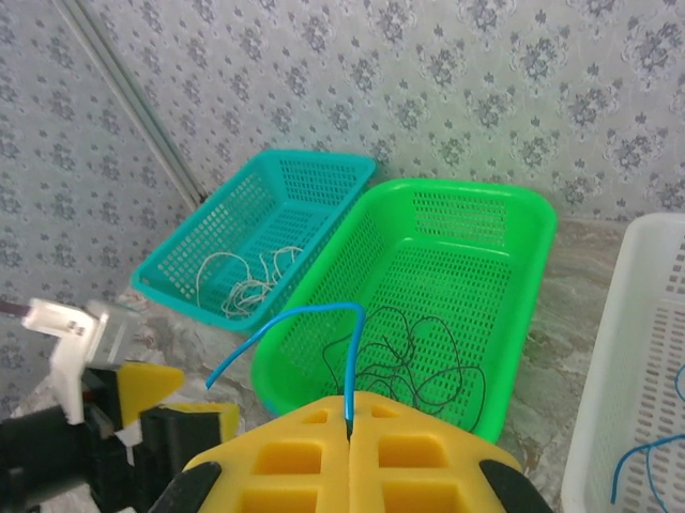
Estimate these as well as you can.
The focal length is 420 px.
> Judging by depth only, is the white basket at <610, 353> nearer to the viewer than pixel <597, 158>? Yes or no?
Yes
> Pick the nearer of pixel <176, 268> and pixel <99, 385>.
pixel <99, 385>
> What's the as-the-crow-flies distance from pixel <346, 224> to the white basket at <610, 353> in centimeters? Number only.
34.0
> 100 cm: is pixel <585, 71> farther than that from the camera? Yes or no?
No
